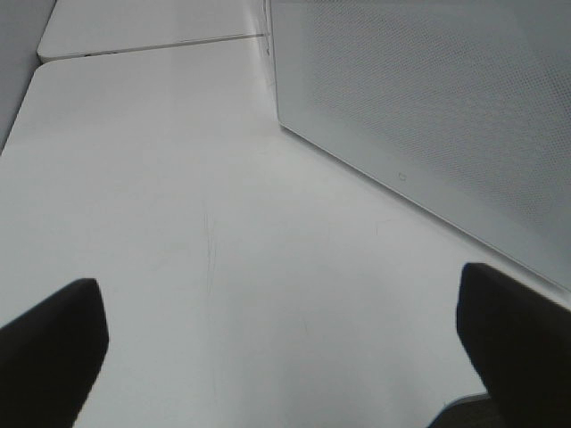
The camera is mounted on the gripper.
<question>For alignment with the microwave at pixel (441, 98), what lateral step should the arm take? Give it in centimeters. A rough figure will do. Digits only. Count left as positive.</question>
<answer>-12</answer>
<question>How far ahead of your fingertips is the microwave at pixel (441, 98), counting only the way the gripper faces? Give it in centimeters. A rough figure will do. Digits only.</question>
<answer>24</answer>
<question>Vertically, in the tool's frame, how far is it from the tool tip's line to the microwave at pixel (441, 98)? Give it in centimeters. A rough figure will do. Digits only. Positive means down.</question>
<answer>-2</answer>
